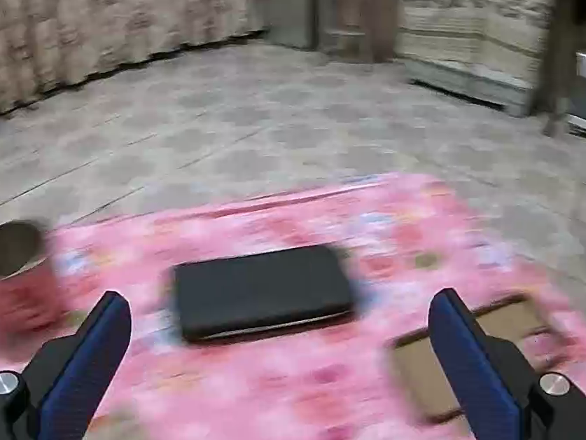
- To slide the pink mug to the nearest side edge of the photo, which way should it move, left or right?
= left
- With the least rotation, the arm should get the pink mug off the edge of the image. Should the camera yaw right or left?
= right
